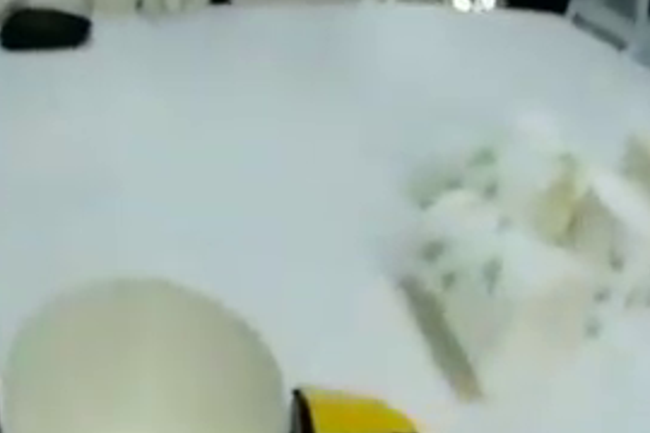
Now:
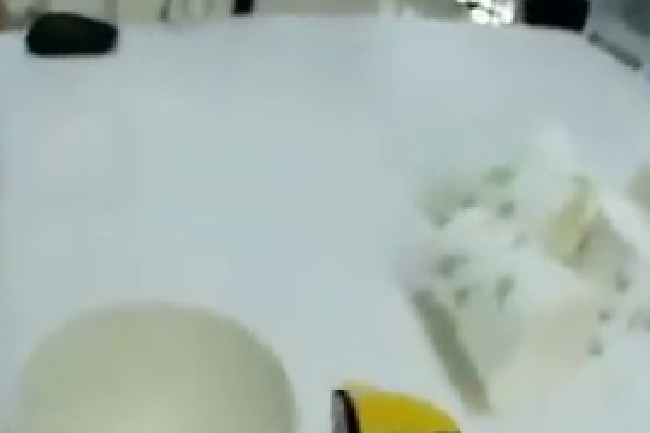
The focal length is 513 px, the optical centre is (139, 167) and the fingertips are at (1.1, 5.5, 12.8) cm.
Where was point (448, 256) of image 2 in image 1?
[433, 241]
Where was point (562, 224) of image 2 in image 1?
[550, 204]
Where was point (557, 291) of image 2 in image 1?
[548, 272]
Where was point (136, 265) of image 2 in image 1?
[108, 257]
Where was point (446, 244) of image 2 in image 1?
[430, 229]
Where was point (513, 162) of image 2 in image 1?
[496, 143]
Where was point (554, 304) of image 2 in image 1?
[546, 285]
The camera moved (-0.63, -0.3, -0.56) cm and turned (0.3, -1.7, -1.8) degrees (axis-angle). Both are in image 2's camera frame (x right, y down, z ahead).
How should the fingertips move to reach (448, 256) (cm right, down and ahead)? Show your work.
Match in image 1: (433, 241)
Lens distortion: too large to triangulate
Estimated depth: about 22.1 cm
Right of the camera: about 15.5 cm
Down from the camera: about 4.5 cm
Offset = (right, down, depth) - fingertips = (15.5, 4.5, 22.1) - (1.1, 5.5, 12.8) = (14.4, -1.0, 9.3) cm
If I closed now, would that point be between the fingertips? no
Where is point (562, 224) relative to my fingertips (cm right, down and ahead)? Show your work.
Match in image 1: (550, 204)
Lens distortion: too large to triangulate
Estimated depth: about 20.1 cm
Right of the camera: about 22.3 cm
Down from the camera: about 3.0 cm
Offset = (right, down, depth) - fingertips = (22.3, 3.0, 20.1) - (1.1, 5.5, 12.8) = (21.2, -2.5, 7.3) cm
If I closed now, would that point be between the fingertips? no
